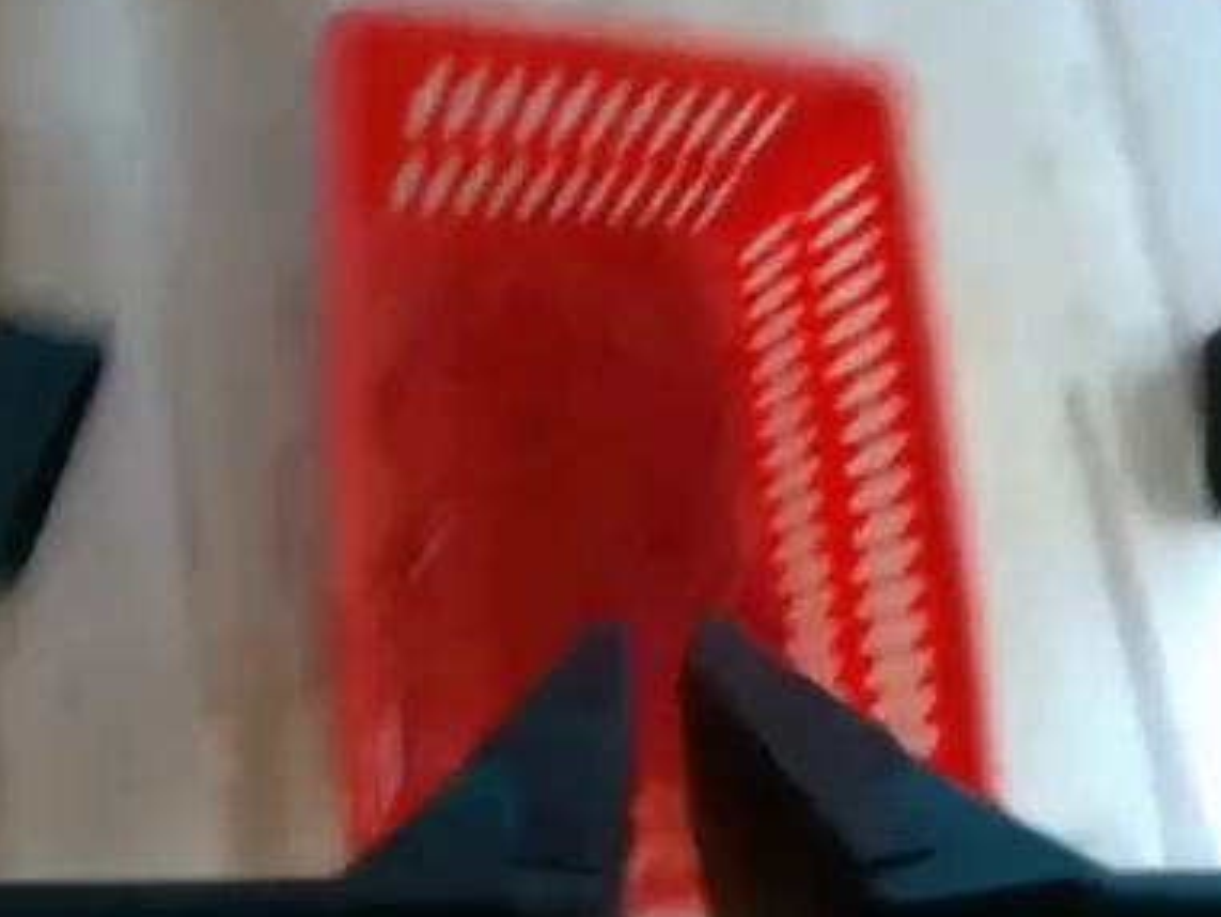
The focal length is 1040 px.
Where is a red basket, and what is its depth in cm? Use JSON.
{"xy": [639, 447], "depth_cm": 22.9}
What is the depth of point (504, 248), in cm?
22.9
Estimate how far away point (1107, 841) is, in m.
0.255
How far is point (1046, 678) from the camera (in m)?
0.258
